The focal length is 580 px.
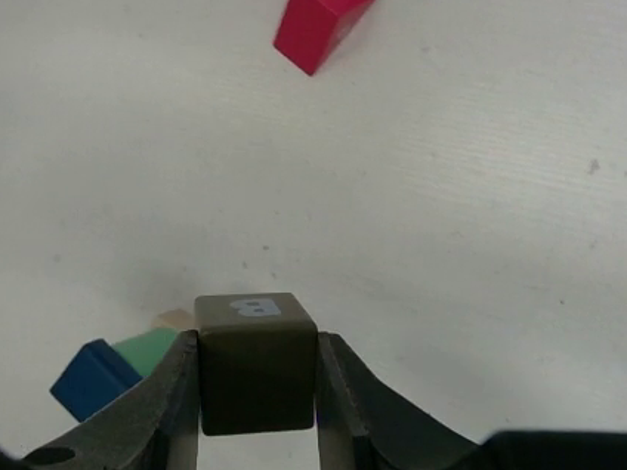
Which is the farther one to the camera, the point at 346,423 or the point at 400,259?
the point at 400,259

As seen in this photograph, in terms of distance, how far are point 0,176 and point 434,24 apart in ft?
0.890

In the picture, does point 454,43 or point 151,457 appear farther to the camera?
point 454,43

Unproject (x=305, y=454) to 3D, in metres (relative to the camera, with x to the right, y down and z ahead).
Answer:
(-0.005, 0.122, 0.319)

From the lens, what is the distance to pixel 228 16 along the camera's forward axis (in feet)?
1.070

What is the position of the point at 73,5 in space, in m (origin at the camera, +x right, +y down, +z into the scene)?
(-0.144, -0.138, 0.344)

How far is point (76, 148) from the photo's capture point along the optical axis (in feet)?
1.127

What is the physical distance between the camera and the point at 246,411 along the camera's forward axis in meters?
0.140

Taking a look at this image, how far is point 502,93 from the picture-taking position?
30.0cm

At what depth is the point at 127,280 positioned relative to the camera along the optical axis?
338mm

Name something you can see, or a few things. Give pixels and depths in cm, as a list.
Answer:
- blue block (92, 379): 23.1 cm
- dark cube (255, 348): 13.9 cm
- green block (147, 348): 26.4 cm

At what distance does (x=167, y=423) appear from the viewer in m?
0.092

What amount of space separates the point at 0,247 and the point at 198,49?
0.176m

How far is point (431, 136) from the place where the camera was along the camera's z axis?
306 mm

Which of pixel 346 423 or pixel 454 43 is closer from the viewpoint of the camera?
pixel 346 423

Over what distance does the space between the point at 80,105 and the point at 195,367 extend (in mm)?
264

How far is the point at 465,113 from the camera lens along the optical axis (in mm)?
303

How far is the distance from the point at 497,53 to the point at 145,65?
19.2 cm
